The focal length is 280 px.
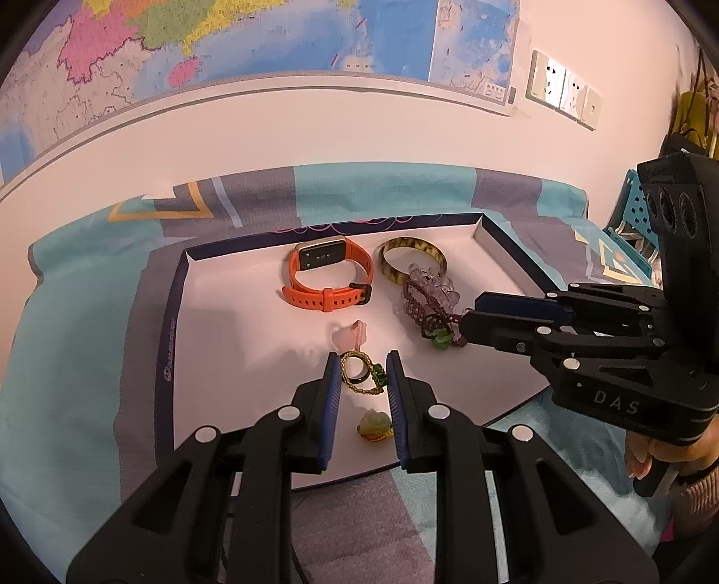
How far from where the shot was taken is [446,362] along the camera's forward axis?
0.18m

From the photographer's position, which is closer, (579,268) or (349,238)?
(349,238)

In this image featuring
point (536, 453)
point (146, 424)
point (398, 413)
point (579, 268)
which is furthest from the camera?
point (579, 268)

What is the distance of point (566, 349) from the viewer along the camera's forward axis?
90mm

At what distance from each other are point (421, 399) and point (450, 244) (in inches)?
8.59

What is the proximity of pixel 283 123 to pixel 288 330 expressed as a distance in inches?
8.83

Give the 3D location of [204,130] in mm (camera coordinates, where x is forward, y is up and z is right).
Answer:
(226, 173, -170)

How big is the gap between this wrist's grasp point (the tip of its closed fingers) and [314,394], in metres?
0.04

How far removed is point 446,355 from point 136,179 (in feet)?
1.21

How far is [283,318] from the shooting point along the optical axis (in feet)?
0.62

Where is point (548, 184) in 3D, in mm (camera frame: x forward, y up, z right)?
(408, 199, 353)

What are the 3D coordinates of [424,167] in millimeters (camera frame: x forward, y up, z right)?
(333, 162, 83)

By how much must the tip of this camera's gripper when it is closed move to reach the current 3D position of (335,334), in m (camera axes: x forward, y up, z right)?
(0.053, 0.005, -0.017)

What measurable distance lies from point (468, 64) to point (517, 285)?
28.7 centimetres

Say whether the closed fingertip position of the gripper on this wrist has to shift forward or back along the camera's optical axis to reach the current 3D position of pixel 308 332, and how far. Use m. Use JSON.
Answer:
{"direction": "forward", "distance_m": 0.054}

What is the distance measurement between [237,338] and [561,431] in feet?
0.78

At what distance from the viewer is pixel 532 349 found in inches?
4.28

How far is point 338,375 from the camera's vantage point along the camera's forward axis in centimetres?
11.1

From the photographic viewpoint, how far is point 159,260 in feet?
0.72

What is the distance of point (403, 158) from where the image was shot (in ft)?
1.07

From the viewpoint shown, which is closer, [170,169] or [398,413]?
[398,413]

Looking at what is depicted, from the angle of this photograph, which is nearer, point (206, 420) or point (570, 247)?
point (206, 420)

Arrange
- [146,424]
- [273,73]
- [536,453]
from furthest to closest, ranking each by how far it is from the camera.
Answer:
[273,73] → [146,424] → [536,453]

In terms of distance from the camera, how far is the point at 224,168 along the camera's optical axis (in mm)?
264

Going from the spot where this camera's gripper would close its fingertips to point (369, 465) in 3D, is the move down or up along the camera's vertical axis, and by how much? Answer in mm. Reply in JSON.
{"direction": "down", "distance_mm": 58}

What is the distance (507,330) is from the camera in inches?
4.86

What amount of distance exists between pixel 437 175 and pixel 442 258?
6.22 inches
